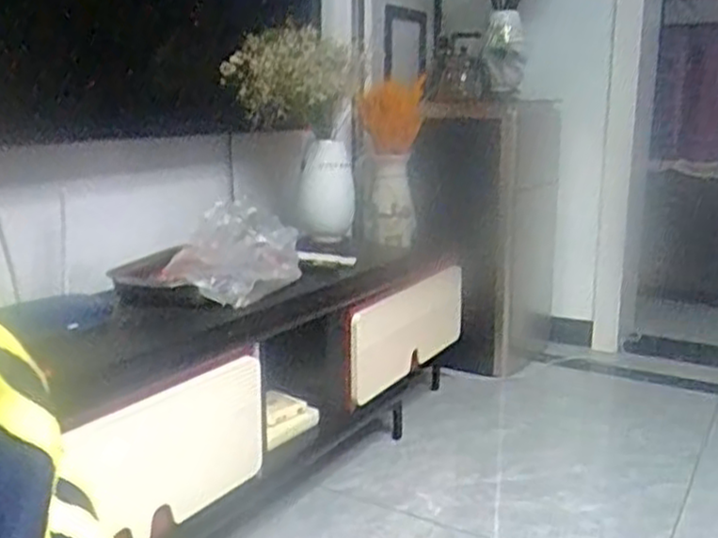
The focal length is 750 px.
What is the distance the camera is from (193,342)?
1258 mm

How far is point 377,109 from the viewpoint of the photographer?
70.94 inches

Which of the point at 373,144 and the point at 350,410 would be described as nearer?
the point at 350,410

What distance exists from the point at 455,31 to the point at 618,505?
1.238 meters

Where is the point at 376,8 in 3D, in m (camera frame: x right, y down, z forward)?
(0.052, -0.755, 2.190)

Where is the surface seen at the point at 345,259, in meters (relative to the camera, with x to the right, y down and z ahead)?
(-0.027, -0.021, 1.569)

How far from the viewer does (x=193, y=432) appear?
129.8 centimetres

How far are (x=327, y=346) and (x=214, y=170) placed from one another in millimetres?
418

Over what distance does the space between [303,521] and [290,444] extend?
162mm

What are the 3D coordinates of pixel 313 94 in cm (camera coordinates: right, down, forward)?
(-8.8, -34.2, 147.8)

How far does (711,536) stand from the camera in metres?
1.466

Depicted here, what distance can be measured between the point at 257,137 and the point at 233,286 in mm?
482

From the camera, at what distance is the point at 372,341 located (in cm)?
159.2

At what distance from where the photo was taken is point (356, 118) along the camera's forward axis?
1.865 meters

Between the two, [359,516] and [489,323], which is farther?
[489,323]

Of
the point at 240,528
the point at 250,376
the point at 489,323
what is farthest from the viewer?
the point at 489,323

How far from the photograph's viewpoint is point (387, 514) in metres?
1.518

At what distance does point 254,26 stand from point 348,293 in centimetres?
55.8

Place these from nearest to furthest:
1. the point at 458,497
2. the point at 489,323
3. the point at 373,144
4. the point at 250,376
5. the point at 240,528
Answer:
1. the point at 250,376
2. the point at 240,528
3. the point at 458,497
4. the point at 373,144
5. the point at 489,323

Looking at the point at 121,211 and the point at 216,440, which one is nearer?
the point at 216,440

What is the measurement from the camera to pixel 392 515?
1518 millimetres

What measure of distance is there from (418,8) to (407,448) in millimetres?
1166

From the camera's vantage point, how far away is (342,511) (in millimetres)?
1551
